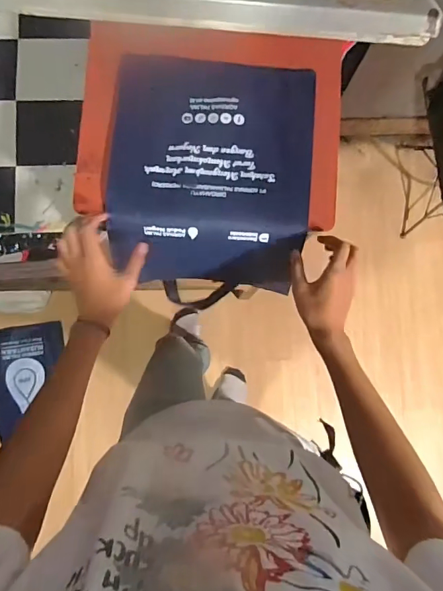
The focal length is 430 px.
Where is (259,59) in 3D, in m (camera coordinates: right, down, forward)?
(0.060, -0.369, 0.668)

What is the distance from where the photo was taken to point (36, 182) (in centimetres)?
79.9

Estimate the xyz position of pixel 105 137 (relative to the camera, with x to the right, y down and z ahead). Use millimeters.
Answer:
(-174, -238, 642)

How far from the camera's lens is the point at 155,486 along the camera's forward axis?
15.84 inches

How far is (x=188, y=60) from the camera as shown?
65.6cm

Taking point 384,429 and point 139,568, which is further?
point 384,429

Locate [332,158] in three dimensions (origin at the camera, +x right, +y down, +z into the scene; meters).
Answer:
(0.167, -0.207, 0.645)

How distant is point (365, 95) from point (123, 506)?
5.631 ft

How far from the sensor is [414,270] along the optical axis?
1.639 m

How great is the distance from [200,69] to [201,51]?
1.89 inches

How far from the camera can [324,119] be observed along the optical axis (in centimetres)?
64.2

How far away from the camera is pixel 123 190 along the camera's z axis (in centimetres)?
62.9

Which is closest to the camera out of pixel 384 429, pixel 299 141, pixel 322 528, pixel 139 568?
pixel 139 568

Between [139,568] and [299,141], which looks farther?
[299,141]

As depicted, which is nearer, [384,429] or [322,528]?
[322,528]

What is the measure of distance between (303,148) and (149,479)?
499mm

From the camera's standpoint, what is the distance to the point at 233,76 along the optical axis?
654 millimetres

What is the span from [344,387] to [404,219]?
51.61 inches

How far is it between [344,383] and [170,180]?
1.233ft

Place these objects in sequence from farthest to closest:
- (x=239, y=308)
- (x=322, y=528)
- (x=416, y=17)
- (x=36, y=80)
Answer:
(x=239, y=308) > (x=36, y=80) > (x=322, y=528) > (x=416, y=17)

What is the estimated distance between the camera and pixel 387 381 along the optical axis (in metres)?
1.612

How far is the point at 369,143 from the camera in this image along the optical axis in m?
1.701

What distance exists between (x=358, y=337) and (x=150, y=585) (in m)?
1.453
